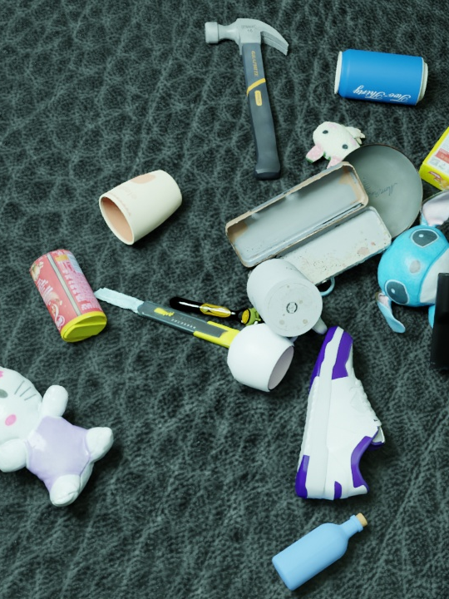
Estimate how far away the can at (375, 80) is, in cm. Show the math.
Edges: (335, 71), (427, 81)
Real size across the view ≈ 15.4 cm
Apparent size = √((427 − 335)² + (81 − 71)²) = 93 px
Focal length ≈ 760 px
Distance = focal length × real size ÷ apparent size = 760 × 15.4 ÷ 93 = 125.8 cm
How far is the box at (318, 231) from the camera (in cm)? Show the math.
Edges: (241, 263), (367, 196)
Real size across the view ≈ 21.2 cm
Apparent size = √((367 − 241)² + (263 − 196)²) = 143 px
Distance = focal length × real size ÷ apparent size = 760 × 21.2 ÷ 143 = 112.7 cm
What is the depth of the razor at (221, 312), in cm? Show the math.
Edges: (169, 304), (261, 318)
Real size across the view ≈ 13.7 cm
Apparent size = √((261 − 169)² + (318 − 304)²) = 93 px
Distance = focal length × real size ÷ apparent size = 760 × 13.7 ÷ 93 = 112.0 cm
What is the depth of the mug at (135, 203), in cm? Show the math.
Edges: (107, 225), (174, 179)
Real size across the view ≈ 12.4 cm
Apparent size = √((174 − 107)² + (225 − 179)²) = 81 px
Distance = focal length × real size ÷ apparent size = 760 × 12.4 ÷ 81 = 116.3 cm
